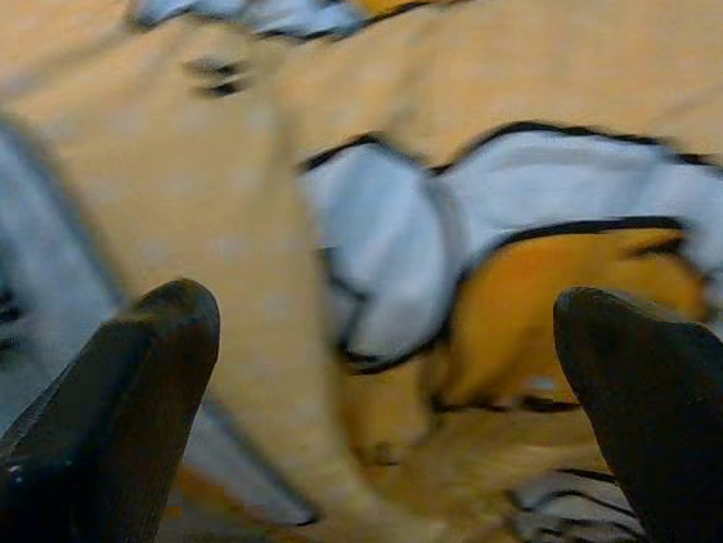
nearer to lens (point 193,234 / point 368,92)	point 193,234
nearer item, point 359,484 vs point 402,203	point 402,203
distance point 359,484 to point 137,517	0.22 m
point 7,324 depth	0.25 m
